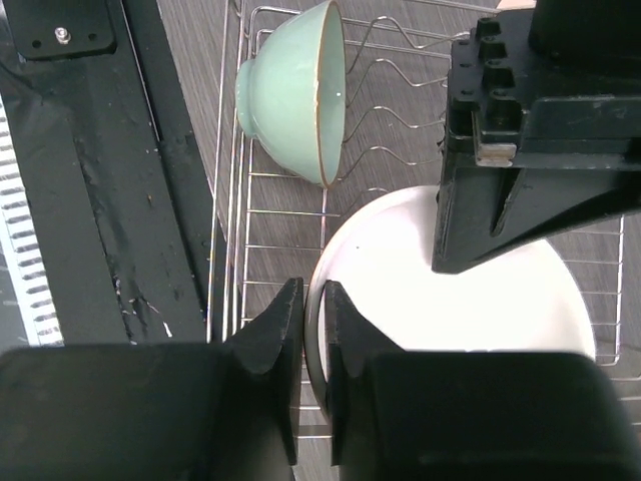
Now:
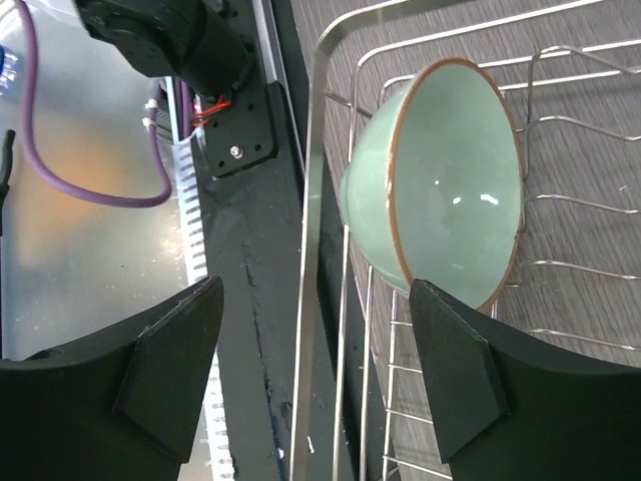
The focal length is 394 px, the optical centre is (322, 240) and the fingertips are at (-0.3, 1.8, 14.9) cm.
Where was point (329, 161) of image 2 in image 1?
[177, 69]
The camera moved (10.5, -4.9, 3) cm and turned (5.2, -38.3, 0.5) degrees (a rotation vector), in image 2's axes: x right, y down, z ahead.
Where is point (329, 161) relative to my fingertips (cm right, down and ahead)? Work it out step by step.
In image 1: (177, 69)
Lens distortion: small
With the camera's turn undone = (177, 69) rotated by (-5.2, 38.3, -0.5) degrees = (450, 113)
Disparity in x = 450 - 329 = 121 px
Pixels from centre = 450 - 322 = 128 px
Depth = (focal length × move right - pixels from centre × move ahead) / disparity = (394 × 10.5 - 128 × 3) / 121 = (4137 - 384) / 121 = 3753 / 121 = 31.0 cm
Right of the camera = (x - centre x) × depth / focal length = (329 - 322) × 31.0 / 394 = 0.6 cm
Down from the camera = (y - centre y) × depth / focal length = (161 - 240) × 31.0 / 394 = -6.2 cm
From the fingertips = (right, down, depth) - fingertips = (0.6, -6.2, 31.0) - (-0.3, 1.8, 14.9) = (0.9, -8.0, 16.1) cm
Between the fingers? no
